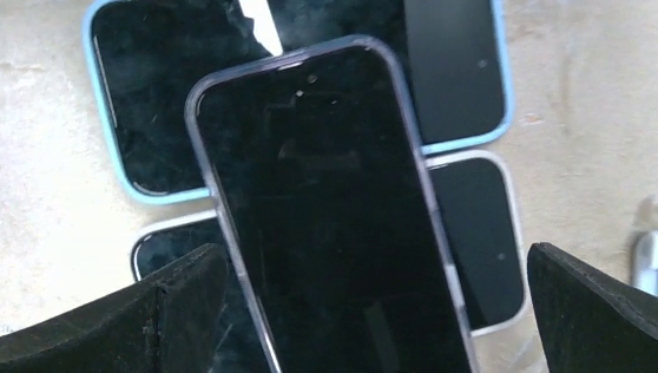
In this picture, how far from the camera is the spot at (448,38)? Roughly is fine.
8 inches
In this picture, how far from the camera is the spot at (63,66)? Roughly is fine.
8 inches
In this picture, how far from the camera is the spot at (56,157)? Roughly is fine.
8 inches
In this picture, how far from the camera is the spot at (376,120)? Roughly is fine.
7 inches
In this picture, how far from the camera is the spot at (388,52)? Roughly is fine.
7 inches
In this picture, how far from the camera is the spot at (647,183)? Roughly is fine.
8 inches
